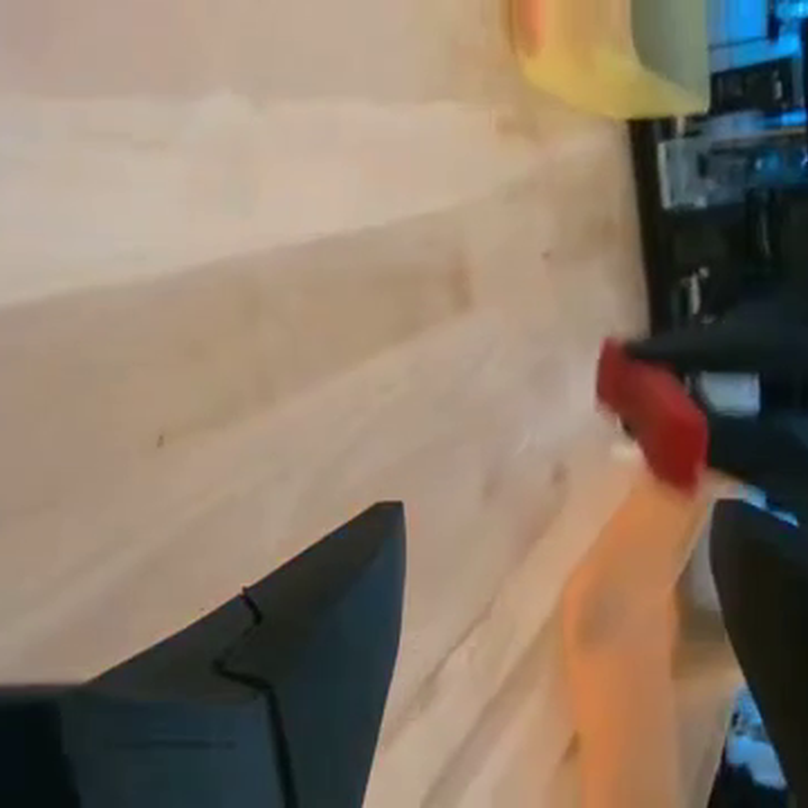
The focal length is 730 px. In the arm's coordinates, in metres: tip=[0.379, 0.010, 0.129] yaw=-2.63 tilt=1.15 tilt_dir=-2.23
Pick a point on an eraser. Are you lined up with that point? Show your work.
Eraser: pixel (656, 416)
Spot straight below the gripper: (32, 498)
Offset right in the image ≈ 0.064 m
Offset up in the image ≈ 0.018 m
Image right, in the arm's axes = (cos(yaw), sin(yaw)) = (cos(-2.63), sin(-2.63)) = (-0.872, -0.490)
Image up, in the arm's axes = (-sin(yaw), cos(yaw)) = (0.490, -0.872)
Move = offset right * image right + offset up * image up = 0.064 * (-0.872, -0.490) + 0.018 * (0.490, -0.872) = (-0.047, -0.047) m
Target = tip + move = (0.379, 0.010) + (-0.047, -0.047) = (0.332, -0.037) m
Length of the move = sqrt((-0.047)^2 + (-0.047)^2) = 0.066 m
Lined up (within 0.02 m)? 0.066 >= 0.02, so no
